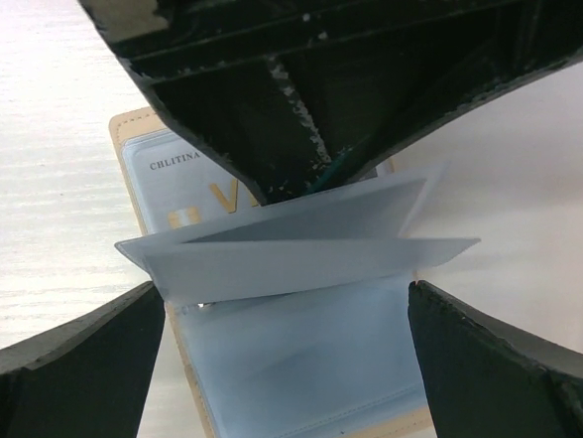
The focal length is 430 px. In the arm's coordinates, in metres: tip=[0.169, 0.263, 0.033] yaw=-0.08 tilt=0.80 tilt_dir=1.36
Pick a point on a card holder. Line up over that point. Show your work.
Card holder: at (281, 277)
Going straight down, the gripper lands at: (282, 284)
Gap right in the image ~ 0.000 m
Gap up in the image ~ 0.003 m
Image right, in the arm's axes = (cos(yaw), sin(yaw)) = (cos(-0.08), sin(-0.08)) = (0.997, -0.080)
Image up, in the arm's axes = (-sin(yaw), cos(yaw)) = (0.080, 0.997)
Move = gap right * image right + gap up * image up = 0.000 * (0.997, -0.080) + 0.003 * (0.080, 0.997) = (0.000, 0.003) m
Target = tip + move = (0.169, 0.263) + (0.000, 0.003) = (0.169, 0.266) m
Length of the move = sqrt(0.000**2 + 0.003**2) = 0.003 m
Lined up before the move (within 0.02 m)? 0.003 < 0.02, so yes
